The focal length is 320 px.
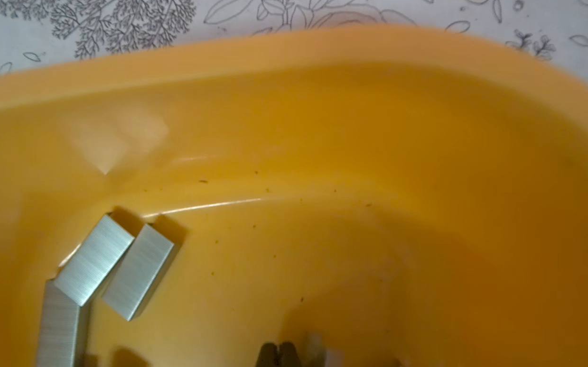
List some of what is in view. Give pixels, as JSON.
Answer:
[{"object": "yellow tray", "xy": [470, 179]}]

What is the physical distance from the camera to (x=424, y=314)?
0.100 meters

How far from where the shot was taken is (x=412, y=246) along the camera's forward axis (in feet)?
0.332

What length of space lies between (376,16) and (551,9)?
0.059m

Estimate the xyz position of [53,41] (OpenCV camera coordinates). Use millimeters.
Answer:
(-95, -53, 120)

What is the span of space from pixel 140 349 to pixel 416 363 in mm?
88

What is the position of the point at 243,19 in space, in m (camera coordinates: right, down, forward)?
(-0.019, -0.057, 0.118)

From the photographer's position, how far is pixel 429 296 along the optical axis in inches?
3.93

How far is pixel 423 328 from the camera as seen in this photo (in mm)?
100

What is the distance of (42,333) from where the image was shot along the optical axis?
0.321ft

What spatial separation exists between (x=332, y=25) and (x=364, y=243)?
7.3 cm

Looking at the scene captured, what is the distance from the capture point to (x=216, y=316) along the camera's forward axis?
0.103m

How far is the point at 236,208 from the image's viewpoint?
4.15 inches

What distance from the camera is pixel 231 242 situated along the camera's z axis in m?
0.105

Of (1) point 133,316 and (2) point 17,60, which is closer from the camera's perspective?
(1) point 133,316

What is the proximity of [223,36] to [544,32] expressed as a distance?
11.2 centimetres
